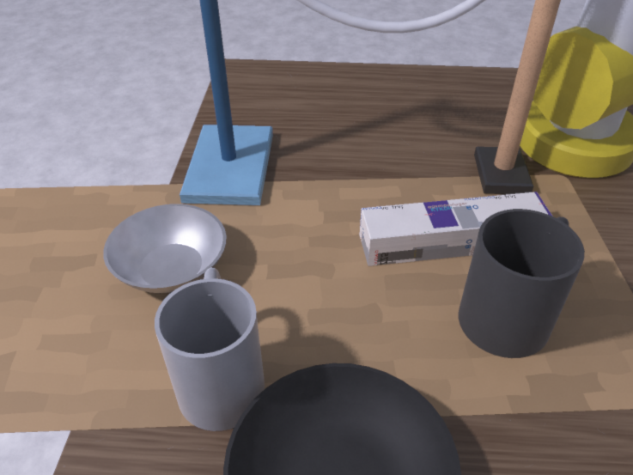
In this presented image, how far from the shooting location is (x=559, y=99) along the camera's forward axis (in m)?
0.616

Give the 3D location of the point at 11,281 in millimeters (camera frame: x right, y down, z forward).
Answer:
(-278, 40, 537)

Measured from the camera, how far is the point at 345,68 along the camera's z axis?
2.719 ft

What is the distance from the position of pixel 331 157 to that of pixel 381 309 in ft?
0.748

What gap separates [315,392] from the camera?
431 mm

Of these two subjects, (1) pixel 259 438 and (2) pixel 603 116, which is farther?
(2) pixel 603 116

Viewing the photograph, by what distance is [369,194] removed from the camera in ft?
2.053

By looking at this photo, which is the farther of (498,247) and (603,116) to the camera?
(603,116)

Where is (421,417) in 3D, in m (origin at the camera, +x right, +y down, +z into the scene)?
(0.073, 0.126, 0.410)

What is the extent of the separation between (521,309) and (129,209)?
0.397 metres

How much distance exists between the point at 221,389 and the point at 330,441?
8.9 centimetres

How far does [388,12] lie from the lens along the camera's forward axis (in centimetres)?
275.7

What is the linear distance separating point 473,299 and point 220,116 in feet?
1.038

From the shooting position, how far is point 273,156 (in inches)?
26.62

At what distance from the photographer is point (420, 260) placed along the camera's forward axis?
21.77 inches

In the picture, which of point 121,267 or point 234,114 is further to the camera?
point 234,114

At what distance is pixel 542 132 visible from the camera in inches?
25.49
